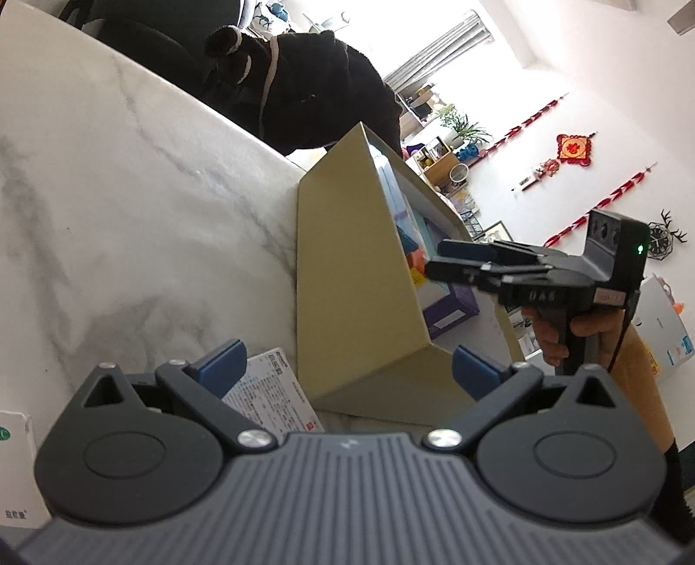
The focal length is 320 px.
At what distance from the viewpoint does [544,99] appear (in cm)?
271.3

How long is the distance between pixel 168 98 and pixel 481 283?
36.7 cm

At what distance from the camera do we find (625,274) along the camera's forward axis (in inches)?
7.47

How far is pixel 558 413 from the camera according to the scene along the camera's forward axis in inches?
2.40

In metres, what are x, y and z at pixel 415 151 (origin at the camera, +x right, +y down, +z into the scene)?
(0.748, -1.376, 3.540)

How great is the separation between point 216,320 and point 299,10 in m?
4.457

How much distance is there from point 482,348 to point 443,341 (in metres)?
0.060

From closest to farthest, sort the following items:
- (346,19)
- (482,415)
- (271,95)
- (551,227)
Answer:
(482,415), (271,95), (551,227), (346,19)

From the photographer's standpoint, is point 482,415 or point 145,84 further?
point 145,84

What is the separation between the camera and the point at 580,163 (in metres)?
2.227

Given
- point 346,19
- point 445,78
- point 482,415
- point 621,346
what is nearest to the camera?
point 482,415

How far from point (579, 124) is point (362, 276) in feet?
11.040

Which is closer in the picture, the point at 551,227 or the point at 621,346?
the point at 621,346

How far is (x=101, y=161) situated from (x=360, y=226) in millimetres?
218

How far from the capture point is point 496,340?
14.30 inches

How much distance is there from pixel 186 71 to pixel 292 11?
11.629 ft

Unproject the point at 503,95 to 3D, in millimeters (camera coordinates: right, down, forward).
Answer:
(1827, -2094, 3152)

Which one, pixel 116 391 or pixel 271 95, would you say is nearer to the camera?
pixel 116 391

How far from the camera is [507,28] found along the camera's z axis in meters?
2.660

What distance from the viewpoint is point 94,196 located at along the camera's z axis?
0.552ft

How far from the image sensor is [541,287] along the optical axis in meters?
0.204

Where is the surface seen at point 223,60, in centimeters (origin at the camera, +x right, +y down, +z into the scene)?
(-30.7, -50.8, 61.8)

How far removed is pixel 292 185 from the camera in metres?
0.384
